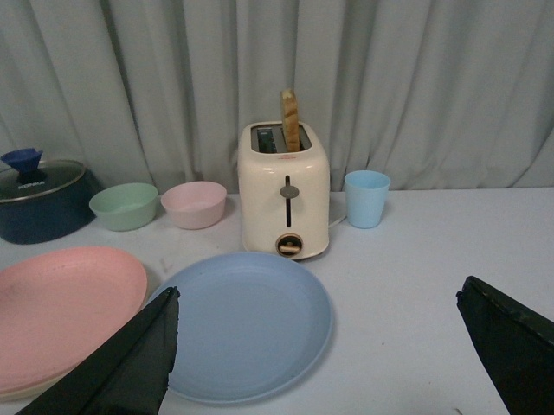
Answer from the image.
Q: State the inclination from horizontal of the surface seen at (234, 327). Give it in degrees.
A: 1 degree.
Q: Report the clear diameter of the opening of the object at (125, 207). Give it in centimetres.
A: 12 centimetres.
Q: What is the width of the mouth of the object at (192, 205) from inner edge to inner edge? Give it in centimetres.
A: 12 centimetres.
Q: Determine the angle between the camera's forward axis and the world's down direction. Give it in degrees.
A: 62 degrees.
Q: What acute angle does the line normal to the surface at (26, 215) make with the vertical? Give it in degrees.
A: 84 degrees.
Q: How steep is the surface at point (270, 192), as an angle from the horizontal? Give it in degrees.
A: 89 degrees.
